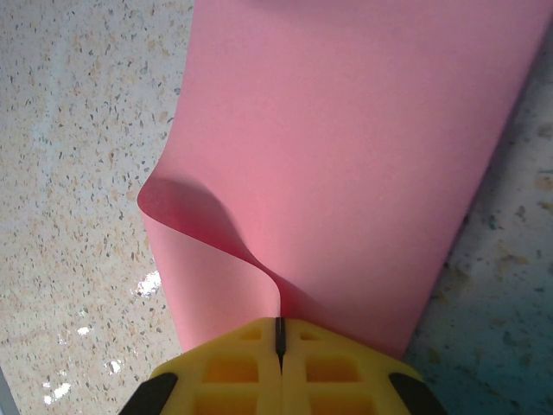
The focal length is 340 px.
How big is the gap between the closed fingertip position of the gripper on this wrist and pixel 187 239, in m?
0.044

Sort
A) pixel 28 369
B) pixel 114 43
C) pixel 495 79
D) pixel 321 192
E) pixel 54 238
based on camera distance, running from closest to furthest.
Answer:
pixel 495 79 → pixel 321 192 → pixel 114 43 → pixel 54 238 → pixel 28 369

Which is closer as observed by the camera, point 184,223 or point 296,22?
point 296,22

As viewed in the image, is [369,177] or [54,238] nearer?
[369,177]

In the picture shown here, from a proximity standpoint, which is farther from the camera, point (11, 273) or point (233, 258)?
point (11, 273)

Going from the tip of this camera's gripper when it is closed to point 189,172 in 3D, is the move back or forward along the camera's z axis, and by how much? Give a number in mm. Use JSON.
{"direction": "forward", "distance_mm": 19}

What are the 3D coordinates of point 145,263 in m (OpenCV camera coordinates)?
(-0.052, 0.020, 0.132)

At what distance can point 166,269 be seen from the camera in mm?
119

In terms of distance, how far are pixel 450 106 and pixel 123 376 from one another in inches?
6.34

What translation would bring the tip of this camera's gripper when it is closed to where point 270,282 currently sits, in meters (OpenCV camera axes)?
(-0.003, -0.015, 0.001)

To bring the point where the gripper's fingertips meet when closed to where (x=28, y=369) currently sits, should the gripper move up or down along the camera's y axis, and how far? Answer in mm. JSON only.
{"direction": "down", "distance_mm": 66}

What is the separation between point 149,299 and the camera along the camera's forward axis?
0.434ft

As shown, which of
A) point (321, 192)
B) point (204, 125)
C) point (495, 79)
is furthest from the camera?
point (204, 125)

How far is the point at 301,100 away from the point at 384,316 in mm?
55

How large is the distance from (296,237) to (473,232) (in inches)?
1.59

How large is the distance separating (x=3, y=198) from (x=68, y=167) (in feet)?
0.308

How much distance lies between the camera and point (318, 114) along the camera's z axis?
0.083m

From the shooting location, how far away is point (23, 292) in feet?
0.685

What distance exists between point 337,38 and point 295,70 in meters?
0.013

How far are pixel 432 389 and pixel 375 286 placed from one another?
2.5 centimetres

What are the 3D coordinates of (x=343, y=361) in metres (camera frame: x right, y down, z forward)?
(0.014, 0.031, 0.069)

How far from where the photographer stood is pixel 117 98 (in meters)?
0.135

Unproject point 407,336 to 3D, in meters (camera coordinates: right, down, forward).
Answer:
(0.029, 0.028, 0.075)

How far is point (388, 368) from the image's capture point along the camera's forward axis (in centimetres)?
6.3

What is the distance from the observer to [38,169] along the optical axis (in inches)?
7.20

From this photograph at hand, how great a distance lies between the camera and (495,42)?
0.199ft

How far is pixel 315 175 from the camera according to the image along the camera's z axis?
0.084 metres
